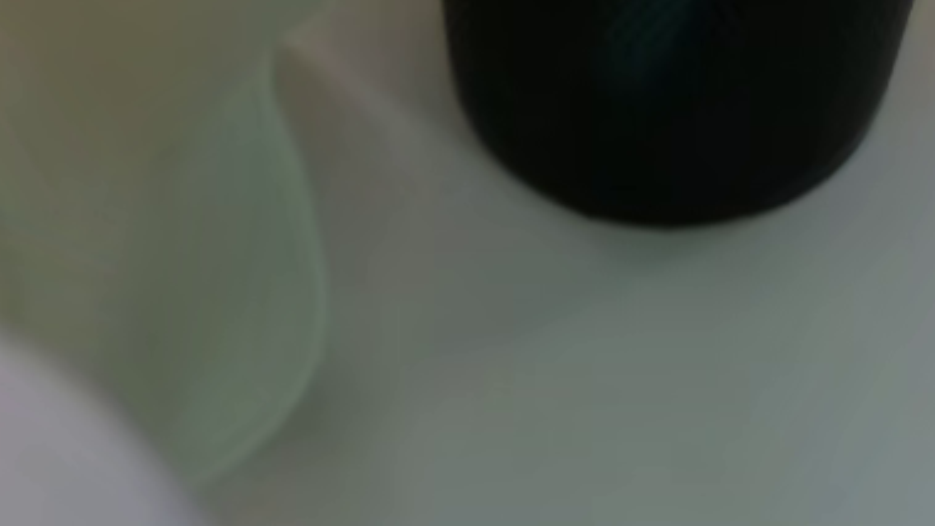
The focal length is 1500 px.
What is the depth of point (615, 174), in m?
0.25
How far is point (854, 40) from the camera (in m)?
0.23
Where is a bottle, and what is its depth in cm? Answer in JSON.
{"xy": [672, 55], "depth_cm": 22.2}
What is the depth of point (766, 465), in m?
0.24
